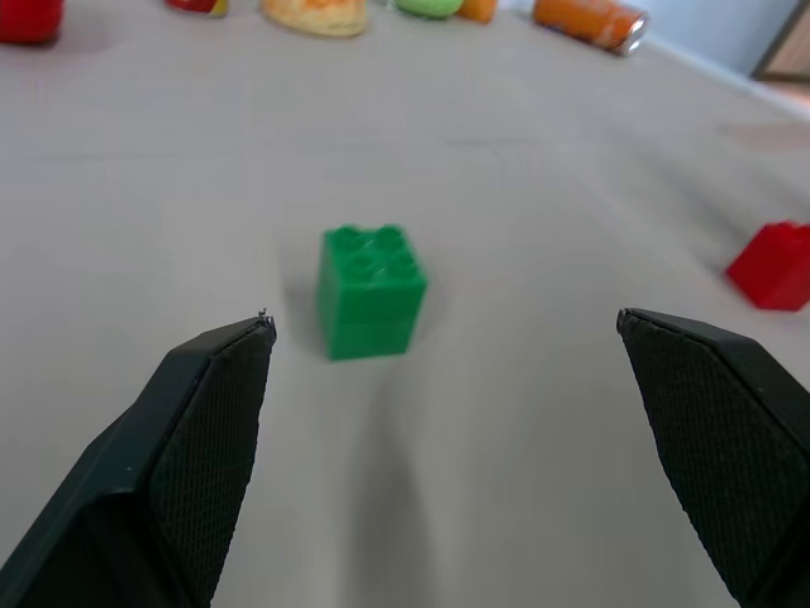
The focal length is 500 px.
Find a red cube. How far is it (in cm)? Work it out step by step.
Position in the image: (772, 269)
Edge pixels: (768, 224), (768, 308)
Size in pixels = 308 - 224 = 84 px
Actual size ~ 4.6 cm
Depth = focal length * actual size / size in pixels = 500 * 4.6 / 84 = 27.4 cm
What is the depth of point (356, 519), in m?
0.146
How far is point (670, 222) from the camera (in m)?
0.344
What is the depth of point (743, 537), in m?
0.066
